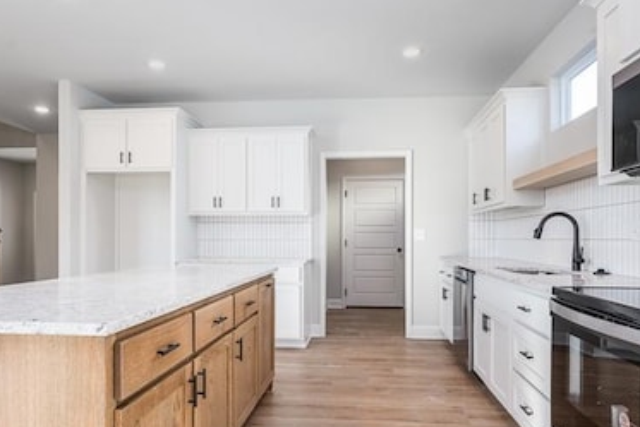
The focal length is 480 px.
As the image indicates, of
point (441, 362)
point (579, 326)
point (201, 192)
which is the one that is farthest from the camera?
point (201, 192)

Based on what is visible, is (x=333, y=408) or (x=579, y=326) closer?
(x=579, y=326)

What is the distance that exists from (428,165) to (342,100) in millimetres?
1184

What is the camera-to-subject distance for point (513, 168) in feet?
12.3

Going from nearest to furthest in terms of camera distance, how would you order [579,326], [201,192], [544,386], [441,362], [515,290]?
[579,326], [544,386], [515,290], [441,362], [201,192]

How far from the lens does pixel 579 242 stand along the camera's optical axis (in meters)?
3.10

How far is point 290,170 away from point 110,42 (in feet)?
6.32

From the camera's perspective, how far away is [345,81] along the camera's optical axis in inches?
188

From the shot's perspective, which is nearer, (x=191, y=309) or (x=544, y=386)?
(x=191, y=309)

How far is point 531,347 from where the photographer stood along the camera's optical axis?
2360 mm

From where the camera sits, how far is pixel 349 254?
24.8 feet

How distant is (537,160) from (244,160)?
8.99 ft

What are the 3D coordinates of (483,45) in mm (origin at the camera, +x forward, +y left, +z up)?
(3899, -1298, 1330)

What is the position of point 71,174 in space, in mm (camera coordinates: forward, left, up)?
(4652, 2393, 370)

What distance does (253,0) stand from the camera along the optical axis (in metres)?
3.17

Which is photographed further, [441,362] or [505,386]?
[441,362]

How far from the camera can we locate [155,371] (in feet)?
4.85

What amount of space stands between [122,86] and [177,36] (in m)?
1.51

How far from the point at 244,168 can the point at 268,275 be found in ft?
6.54

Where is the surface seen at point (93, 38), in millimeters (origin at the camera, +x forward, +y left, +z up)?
(3768, 1739, 1335)

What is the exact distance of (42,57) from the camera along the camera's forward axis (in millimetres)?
4139

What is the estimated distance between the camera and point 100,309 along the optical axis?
138 cm

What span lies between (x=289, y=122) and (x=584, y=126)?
3.14 metres
